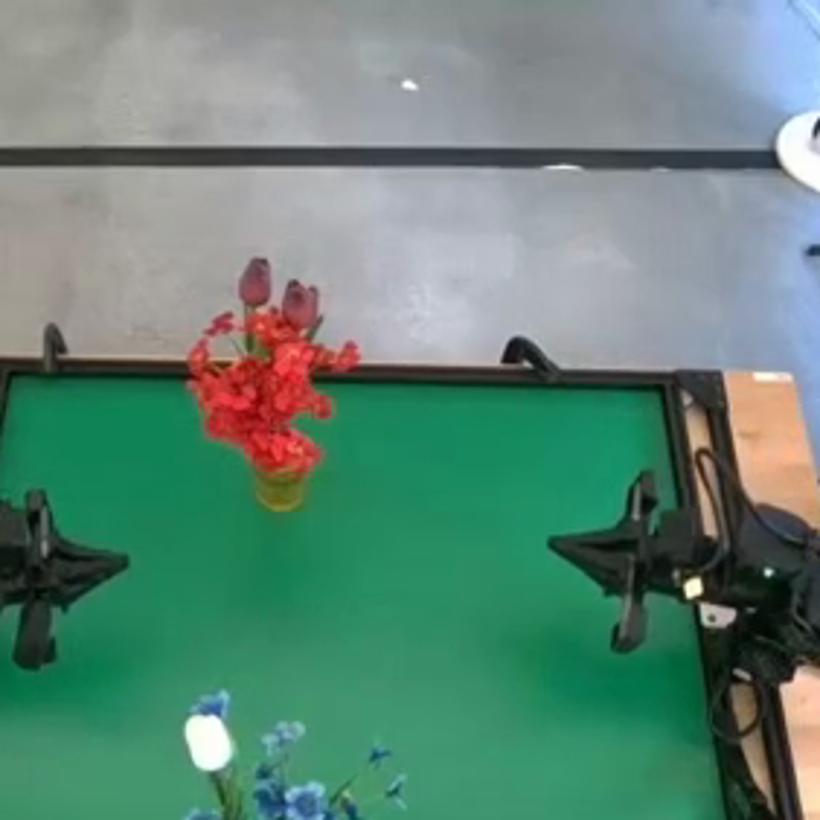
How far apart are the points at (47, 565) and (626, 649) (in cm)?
56.8
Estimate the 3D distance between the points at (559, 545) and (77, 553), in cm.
47.7
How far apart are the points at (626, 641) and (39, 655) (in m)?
0.544
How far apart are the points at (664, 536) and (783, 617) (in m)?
0.138
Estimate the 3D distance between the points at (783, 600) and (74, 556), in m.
0.668
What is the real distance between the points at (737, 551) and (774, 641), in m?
0.132
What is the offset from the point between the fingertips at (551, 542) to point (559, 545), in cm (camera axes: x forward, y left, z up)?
-0.9, -0.6, -0.3
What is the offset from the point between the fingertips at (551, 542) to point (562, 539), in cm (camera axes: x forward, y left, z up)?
-0.7, -1.0, 0.3
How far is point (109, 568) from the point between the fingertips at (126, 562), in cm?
2.1
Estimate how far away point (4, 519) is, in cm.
85.0
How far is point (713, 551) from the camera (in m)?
0.886
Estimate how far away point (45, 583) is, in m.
0.881
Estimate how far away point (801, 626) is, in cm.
85.2
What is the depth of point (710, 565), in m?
0.878
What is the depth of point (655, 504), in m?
0.918
